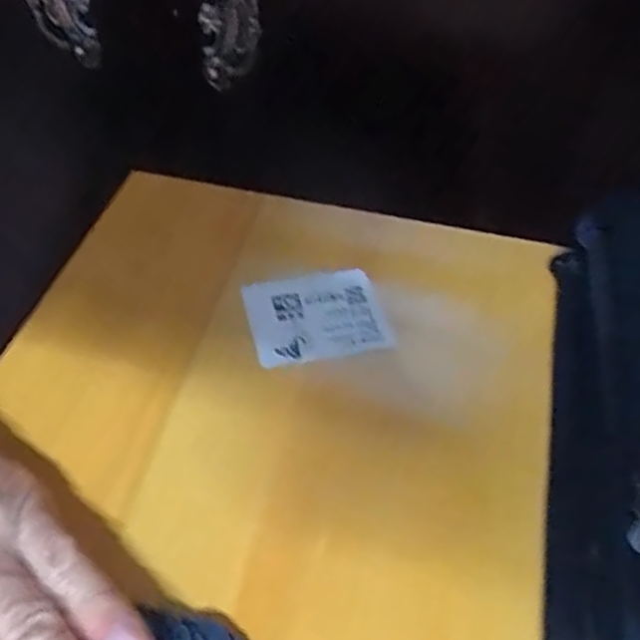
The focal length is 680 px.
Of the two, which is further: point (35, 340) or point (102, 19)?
point (102, 19)

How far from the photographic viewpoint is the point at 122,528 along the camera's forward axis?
0.759 ft

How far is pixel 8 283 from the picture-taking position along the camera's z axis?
0.595m

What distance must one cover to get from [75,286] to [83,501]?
108 millimetres

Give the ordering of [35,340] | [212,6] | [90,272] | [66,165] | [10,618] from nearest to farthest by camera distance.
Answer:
[10,618]
[35,340]
[90,272]
[212,6]
[66,165]

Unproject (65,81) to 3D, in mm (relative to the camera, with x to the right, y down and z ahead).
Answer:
(-179, -168, 476)

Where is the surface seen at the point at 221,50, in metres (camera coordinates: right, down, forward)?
(-0.064, -0.176, 0.442)

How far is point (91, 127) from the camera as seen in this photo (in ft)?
1.623

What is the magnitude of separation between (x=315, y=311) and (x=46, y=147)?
0.317 m

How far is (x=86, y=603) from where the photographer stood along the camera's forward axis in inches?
7.44

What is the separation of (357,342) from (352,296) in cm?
2.9

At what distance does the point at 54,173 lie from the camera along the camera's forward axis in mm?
525

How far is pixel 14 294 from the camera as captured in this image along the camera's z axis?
60.0cm

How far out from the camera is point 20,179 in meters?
0.536

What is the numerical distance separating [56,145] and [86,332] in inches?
10.96

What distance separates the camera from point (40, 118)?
50.0cm

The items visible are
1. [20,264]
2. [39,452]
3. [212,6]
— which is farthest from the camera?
[20,264]

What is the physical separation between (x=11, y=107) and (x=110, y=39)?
0.107 meters

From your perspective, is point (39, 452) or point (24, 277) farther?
point (24, 277)

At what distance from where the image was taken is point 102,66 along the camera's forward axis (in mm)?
465

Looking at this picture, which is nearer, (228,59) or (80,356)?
(80,356)

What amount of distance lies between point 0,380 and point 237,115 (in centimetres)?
28.0

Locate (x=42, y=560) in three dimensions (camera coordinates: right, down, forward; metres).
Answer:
(-0.081, 0.070, 0.197)
